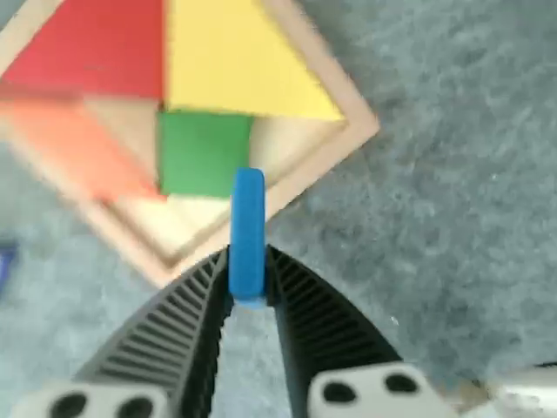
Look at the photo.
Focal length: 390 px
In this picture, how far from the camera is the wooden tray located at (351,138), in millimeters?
159 millimeters
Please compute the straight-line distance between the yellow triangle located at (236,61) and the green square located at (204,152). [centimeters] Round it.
4 centimeters
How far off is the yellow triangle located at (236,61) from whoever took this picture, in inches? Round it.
6 inches
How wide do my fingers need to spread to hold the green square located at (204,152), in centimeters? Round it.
4 centimeters
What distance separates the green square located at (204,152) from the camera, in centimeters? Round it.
16 centimeters
